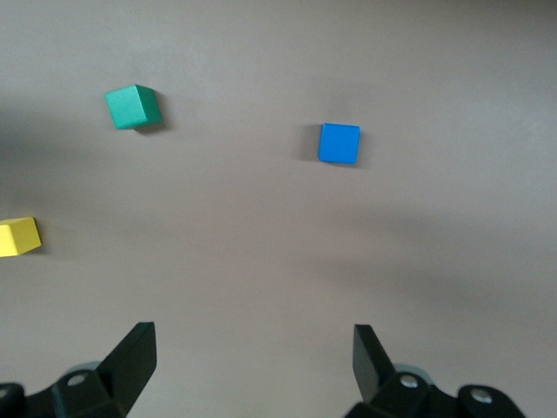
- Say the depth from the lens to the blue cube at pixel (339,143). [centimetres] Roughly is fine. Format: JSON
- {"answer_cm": 44}
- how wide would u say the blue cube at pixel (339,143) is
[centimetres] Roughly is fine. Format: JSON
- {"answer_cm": 5}
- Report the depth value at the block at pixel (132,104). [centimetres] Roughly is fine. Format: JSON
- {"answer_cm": 45}
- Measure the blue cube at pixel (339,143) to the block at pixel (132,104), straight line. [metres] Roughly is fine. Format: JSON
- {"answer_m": 0.28}
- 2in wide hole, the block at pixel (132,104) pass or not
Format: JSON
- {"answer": false}
